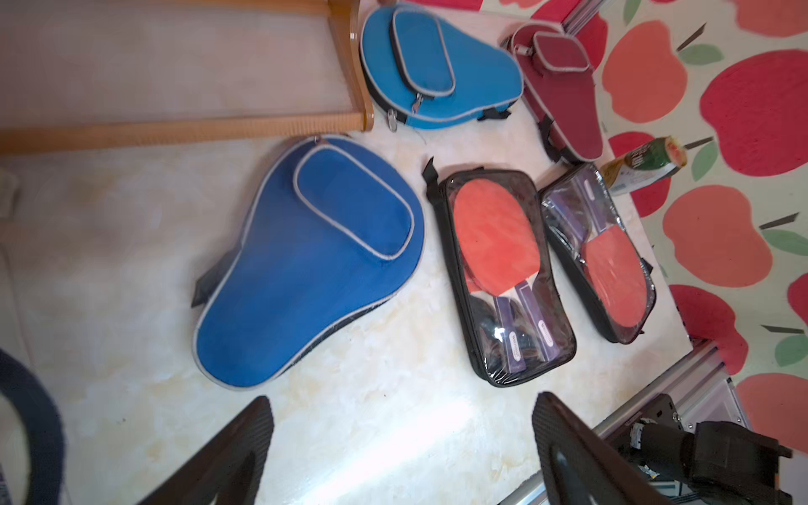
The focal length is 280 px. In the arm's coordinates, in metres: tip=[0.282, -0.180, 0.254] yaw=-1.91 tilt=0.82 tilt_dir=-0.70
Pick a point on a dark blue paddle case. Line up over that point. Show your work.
Dark blue paddle case: at (305, 261)
Going straight down, the gripper lands at: (321, 357)
Gap right in the picture ≈ -0.027 m
Gap up in the picture ≈ 0.089 m
Picture right, in the arm's axes = (cos(yaw), sin(yaw)) = (cos(-1.91), sin(-1.91)) = (-0.333, -0.943)
Picture up, in the arm's axes = (-sin(yaw), cos(yaw)) = (0.943, -0.333)
Move = gap right · picture right + gap up · picture up = -0.027 · (-0.333, -0.943) + 0.089 · (0.943, -0.333) = (0.093, -0.004) m
New position = tip + move = (0.282, -0.180) + (0.093, -0.004) = (0.375, -0.184) m
Length of the move = √(0.093² + (-0.004)²) = 0.093 m
Lined up to begin with (within 0.02 m)? 0.093 ≥ 0.02, so no
